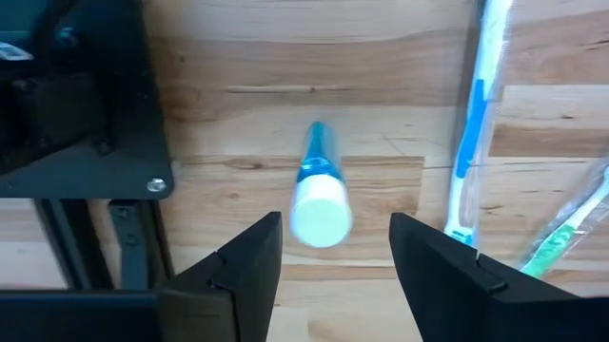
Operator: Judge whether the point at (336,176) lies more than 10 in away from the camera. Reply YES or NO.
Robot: NO.
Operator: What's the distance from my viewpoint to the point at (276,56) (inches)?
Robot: 6.9 in.
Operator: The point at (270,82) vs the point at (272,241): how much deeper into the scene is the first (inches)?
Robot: 3.8 in.
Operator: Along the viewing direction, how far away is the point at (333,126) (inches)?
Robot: 7.6 in.
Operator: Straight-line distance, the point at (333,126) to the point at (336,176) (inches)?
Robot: 2.7 in.
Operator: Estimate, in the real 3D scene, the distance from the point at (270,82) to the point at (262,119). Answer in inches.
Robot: 0.9 in.
